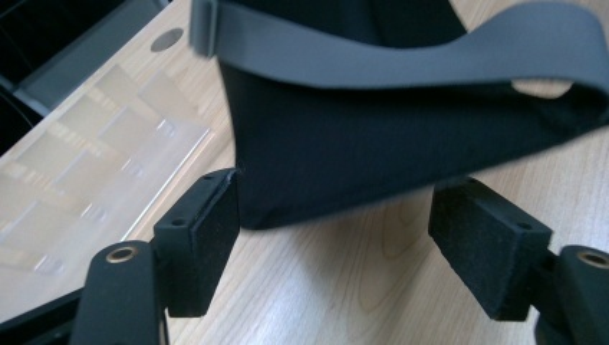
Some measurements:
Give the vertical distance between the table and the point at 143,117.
Its height is 5.5 centimeters.

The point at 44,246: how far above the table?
Its height is 4.8 centimeters.

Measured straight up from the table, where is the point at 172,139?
Its height is 2.7 centimeters.

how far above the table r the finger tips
The tips are 7.7 centimeters up.

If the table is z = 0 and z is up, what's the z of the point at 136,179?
Its height is 2.8 centimeters.

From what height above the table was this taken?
The camera is at 17.3 centimeters.

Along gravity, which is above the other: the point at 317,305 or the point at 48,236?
The point at 48,236 is higher.

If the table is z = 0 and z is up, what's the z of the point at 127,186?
Its height is 3.1 centimeters.

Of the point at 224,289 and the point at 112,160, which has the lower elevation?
It's the point at 224,289.

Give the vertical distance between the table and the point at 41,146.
Its height is 6.3 centimeters.

